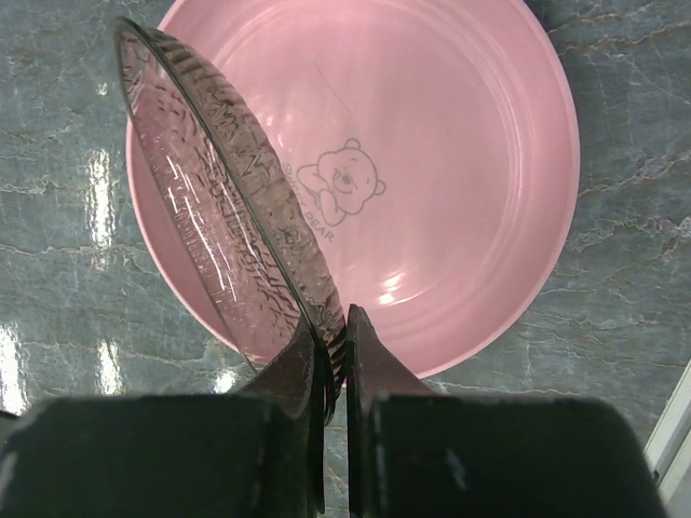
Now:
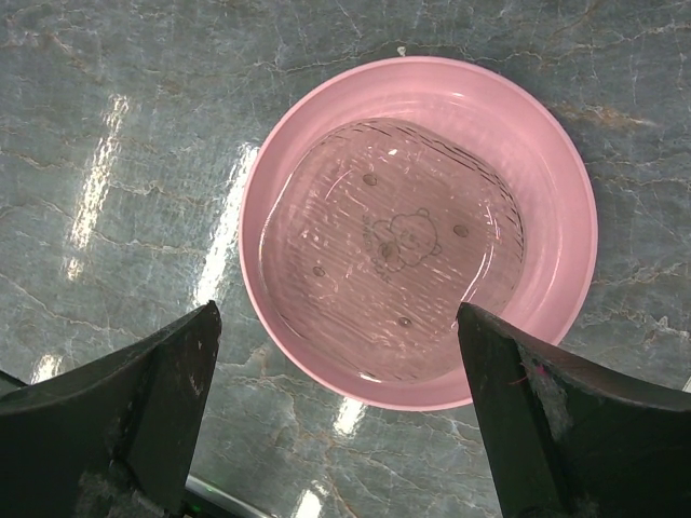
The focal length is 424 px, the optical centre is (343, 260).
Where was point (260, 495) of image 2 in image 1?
hidden
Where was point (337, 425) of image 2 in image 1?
hidden
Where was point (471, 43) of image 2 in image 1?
out of view
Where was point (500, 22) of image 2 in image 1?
out of view
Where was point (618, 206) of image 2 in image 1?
[605, 82]
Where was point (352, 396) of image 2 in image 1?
hidden
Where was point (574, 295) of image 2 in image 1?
[555, 217]
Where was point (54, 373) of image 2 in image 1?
[24, 398]
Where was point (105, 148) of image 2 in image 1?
out of view
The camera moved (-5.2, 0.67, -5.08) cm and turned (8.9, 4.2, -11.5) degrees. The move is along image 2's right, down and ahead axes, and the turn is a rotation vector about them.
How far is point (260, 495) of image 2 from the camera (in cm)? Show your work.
Match in image 1: hidden, so can't triangulate
Depth by eye ≈ 30.3 cm
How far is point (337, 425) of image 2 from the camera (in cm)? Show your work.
Match in image 1: hidden, so can't triangulate
Depth by eye ≈ 28.7 cm
